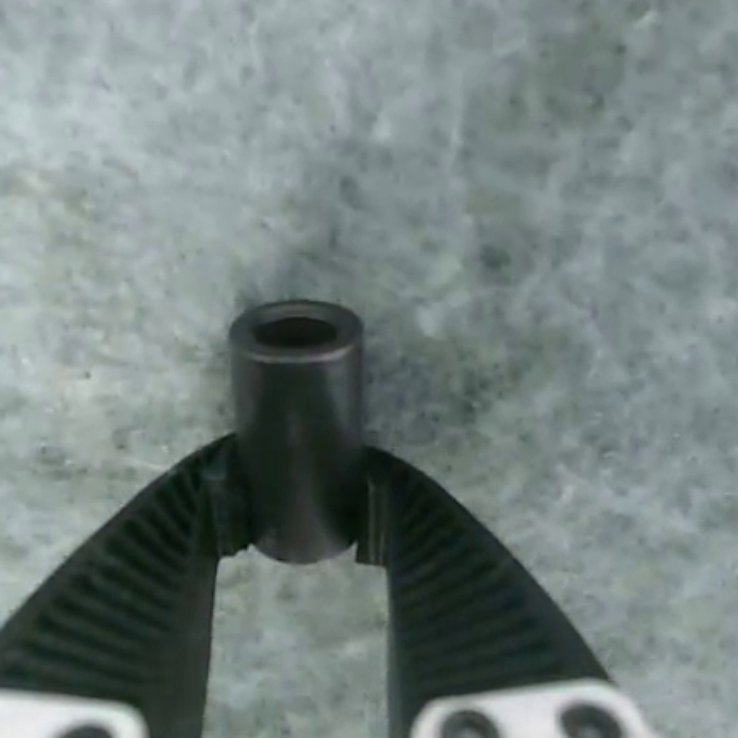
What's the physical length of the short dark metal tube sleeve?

close to 3.9 cm

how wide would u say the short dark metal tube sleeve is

Around 1.8 cm across.

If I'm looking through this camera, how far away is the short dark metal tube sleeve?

Estimated at 10.3 cm.

